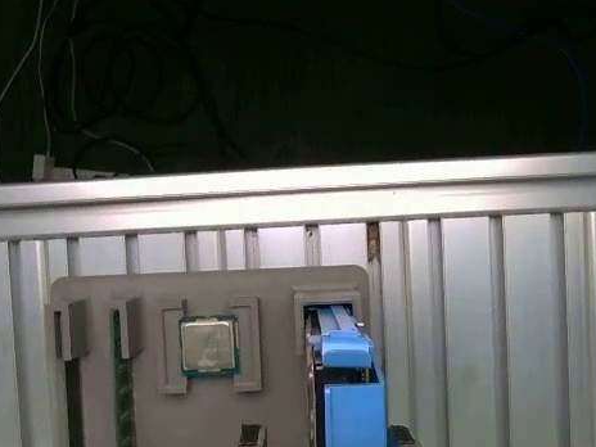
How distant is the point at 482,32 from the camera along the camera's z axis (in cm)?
116.8

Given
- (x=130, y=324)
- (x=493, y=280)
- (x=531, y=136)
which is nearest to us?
(x=130, y=324)

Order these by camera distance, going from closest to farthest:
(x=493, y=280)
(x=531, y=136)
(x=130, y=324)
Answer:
1. (x=130, y=324)
2. (x=493, y=280)
3. (x=531, y=136)

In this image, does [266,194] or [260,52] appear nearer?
[266,194]

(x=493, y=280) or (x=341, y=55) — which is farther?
(x=341, y=55)

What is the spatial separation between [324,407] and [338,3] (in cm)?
115.2

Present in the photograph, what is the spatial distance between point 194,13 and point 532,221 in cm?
105.3

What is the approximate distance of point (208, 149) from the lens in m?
1.17

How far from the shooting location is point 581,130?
116.5cm

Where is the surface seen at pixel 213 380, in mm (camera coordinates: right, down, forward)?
(-55, 102, 324)

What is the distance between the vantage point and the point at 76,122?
1.19 m

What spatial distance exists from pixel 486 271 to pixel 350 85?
2.983 feet

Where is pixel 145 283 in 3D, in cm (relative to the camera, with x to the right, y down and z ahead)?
(-9.9, 3.9, 32.8)

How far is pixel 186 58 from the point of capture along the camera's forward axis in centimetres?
118.2

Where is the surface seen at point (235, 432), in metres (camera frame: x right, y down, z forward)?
(-0.041, 0.136, 0.324)

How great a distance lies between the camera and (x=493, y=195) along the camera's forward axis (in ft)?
1.08

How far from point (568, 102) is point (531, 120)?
3.73 inches

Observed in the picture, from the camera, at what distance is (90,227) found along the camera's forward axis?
1.107 feet

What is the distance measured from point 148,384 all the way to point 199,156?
0.90 m

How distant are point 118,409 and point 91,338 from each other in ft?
0.17

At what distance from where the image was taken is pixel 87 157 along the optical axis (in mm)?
1184

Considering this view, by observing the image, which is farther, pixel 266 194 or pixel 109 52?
pixel 109 52

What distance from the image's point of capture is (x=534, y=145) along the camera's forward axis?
1165 millimetres
